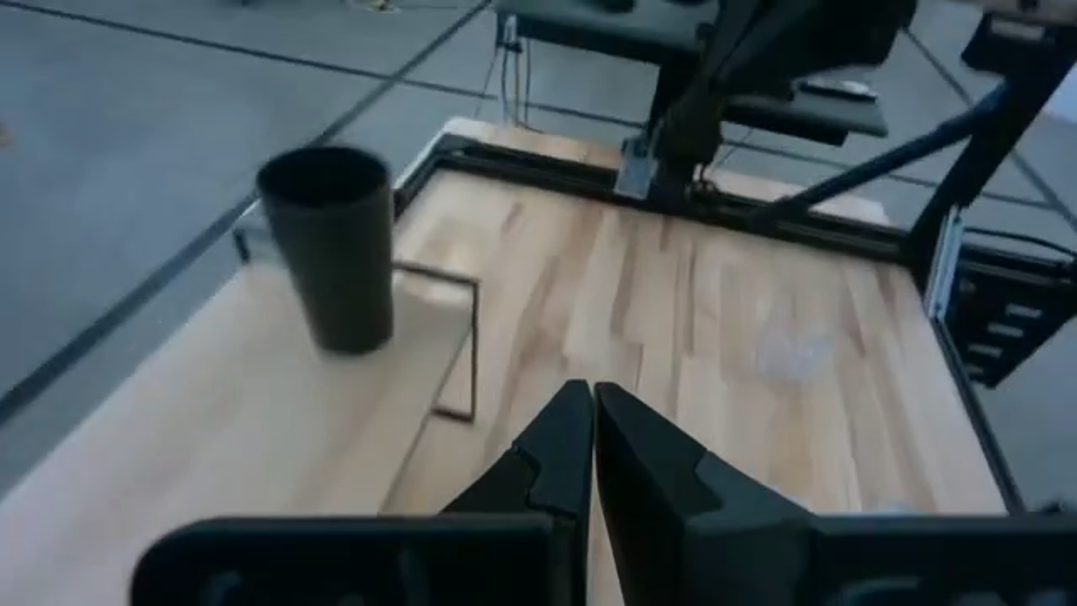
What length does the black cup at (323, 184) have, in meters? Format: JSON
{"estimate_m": 0.120}
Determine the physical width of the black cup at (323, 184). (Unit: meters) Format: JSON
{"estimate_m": 0.060}
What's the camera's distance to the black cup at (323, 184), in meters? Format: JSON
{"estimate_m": 0.311}
